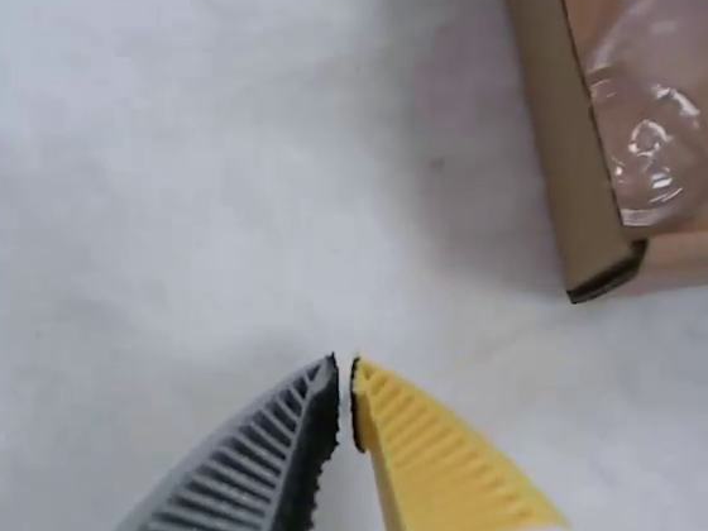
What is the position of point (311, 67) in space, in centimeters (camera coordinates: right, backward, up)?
(-1.2, -16.7, 5.7)

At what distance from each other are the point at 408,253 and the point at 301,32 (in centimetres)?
7.4

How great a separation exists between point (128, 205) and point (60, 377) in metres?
0.050

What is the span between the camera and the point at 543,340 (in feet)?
0.487

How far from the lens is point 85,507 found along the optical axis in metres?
0.149

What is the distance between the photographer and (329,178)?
159 millimetres

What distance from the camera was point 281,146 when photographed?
0.531 ft

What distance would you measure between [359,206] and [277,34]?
0.058m

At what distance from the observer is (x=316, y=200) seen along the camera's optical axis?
0.158 m

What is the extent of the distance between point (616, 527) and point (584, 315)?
2.10 inches

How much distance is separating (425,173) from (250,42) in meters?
0.065

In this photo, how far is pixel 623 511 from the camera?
141 millimetres

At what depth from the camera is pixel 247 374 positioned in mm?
151

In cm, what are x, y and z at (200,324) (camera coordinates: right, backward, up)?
(-4.1, -15.4, -1.6)

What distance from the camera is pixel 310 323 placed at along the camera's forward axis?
0.496 ft

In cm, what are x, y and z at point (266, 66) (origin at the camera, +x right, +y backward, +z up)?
(-2.6, -16.8, 5.8)

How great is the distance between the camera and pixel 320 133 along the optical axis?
0.162 metres
